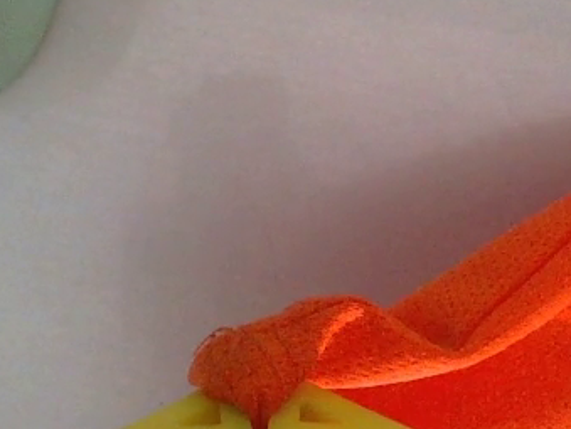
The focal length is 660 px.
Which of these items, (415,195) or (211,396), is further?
(415,195)

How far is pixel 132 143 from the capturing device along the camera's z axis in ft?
0.534

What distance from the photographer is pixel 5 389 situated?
0.555 ft

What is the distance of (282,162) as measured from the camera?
167 mm

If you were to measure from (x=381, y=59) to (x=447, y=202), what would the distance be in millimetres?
40

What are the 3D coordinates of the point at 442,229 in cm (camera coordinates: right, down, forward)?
(4.0, 0.4, 17.3)

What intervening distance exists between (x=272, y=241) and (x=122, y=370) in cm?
5.1

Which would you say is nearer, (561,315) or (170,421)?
(170,421)

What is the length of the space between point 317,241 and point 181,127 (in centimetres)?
4.5

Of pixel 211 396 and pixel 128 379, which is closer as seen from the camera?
pixel 211 396

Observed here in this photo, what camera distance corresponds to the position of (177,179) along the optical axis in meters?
0.165

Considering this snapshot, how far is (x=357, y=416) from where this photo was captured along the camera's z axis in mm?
82

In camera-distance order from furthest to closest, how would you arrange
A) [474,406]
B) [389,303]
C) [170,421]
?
[389,303] → [474,406] → [170,421]

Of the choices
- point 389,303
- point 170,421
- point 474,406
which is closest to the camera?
point 170,421

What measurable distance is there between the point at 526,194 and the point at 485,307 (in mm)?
42

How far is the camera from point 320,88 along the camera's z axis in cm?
16.5

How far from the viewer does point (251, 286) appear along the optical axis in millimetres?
171

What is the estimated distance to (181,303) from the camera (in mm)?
170

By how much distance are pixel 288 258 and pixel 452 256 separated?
0.042 m

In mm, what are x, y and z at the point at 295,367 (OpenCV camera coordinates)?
(1, 20, 87)

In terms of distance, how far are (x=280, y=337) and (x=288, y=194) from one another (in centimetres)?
8.0

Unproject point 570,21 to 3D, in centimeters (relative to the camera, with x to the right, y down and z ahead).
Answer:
(7.2, -4.9, 16.8)

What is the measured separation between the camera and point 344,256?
0.172 meters
